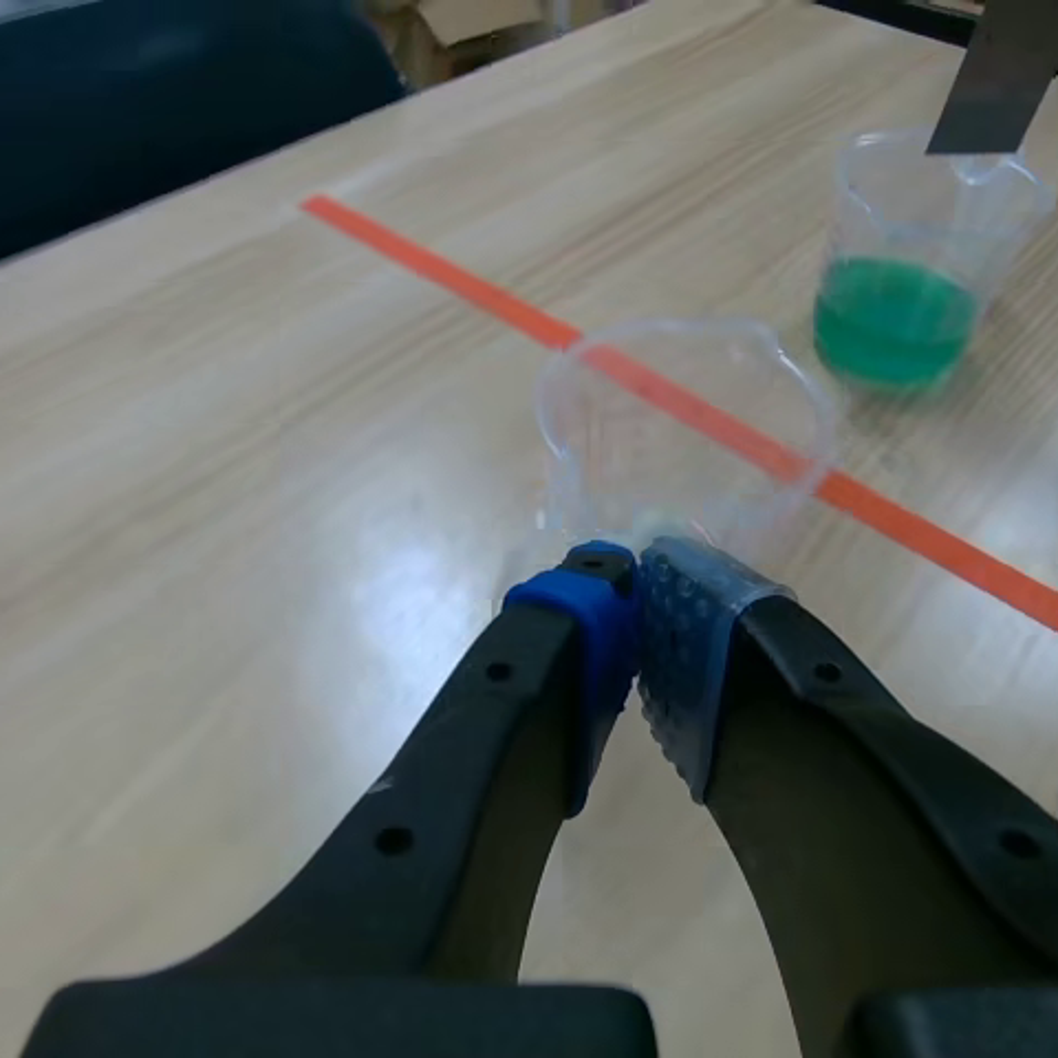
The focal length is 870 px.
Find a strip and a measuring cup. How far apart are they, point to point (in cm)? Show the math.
Strip: pixel (898, 523), depth ≈ 36.4 cm
Measuring cup: pixel (946, 208), depth ≈ 41.6 cm
Difference across the image ≈ 16.1 cm
Depth difference = 41.6 - 36.4 = 5.2 cm
Straight-line distance = √(difference across the image² + depth difference²) = √(16.1² + 5.2²) = 16.9 cm
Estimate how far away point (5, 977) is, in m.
0.236
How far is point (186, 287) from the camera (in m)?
0.444
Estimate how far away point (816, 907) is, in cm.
7.9
